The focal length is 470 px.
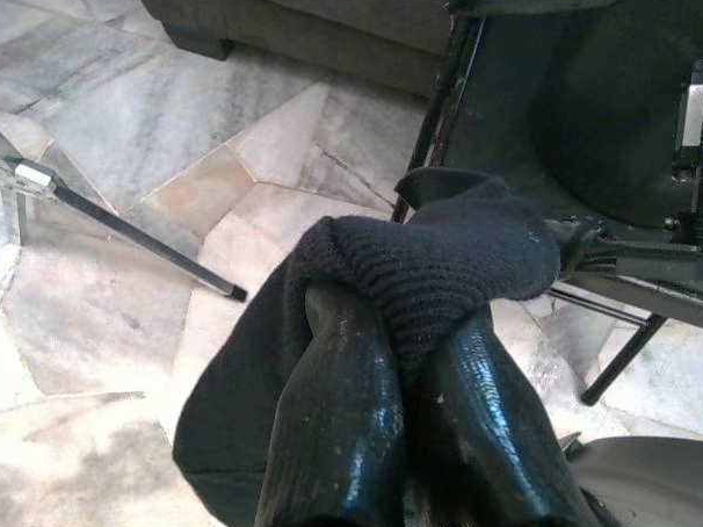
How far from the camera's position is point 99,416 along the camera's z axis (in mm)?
702

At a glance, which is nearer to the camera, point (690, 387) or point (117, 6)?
point (690, 387)

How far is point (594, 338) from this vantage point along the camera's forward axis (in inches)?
30.47

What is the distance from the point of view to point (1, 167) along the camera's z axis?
0.48 metres

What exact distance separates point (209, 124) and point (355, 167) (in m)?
0.29

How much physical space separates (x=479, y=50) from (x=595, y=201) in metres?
0.21

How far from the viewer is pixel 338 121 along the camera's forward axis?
90.6cm

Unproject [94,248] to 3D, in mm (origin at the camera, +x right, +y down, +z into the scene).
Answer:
(-441, -25, 791)

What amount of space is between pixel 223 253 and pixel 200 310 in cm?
10.5

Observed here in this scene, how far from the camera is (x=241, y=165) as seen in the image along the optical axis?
33.86 inches

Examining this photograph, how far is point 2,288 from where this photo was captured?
0.75m

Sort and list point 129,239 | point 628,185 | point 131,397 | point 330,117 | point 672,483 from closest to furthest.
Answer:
point 672,483
point 628,185
point 129,239
point 131,397
point 330,117

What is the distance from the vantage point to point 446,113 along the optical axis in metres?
0.49

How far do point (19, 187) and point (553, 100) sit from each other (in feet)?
1.83

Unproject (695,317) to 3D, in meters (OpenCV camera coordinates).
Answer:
(0.335, 0.052, 0.440)

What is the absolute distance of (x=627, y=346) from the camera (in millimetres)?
653

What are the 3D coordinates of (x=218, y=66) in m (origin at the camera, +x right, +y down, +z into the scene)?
(-0.268, -0.397, 0.930)

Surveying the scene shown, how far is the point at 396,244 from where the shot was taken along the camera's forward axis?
0.247 feet

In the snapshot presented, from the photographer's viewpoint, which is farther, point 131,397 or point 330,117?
point 330,117

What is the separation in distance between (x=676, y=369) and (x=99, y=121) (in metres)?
1.12

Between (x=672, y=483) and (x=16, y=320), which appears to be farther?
(x=16, y=320)

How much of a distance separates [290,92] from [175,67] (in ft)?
0.78

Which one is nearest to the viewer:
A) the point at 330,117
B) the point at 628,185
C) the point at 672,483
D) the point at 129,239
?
the point at 672,483
